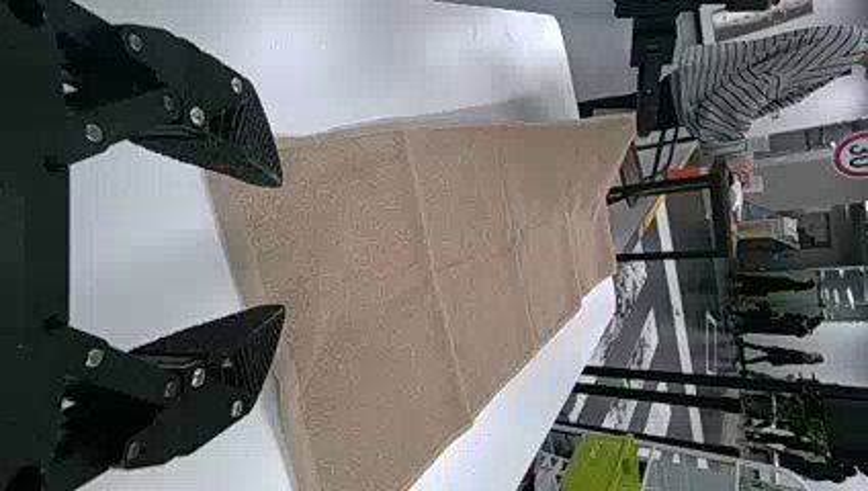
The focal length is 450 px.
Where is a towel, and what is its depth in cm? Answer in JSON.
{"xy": [430, 254], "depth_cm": 46.4}
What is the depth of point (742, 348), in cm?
747.5
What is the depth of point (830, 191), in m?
6.054
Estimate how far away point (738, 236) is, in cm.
181.0
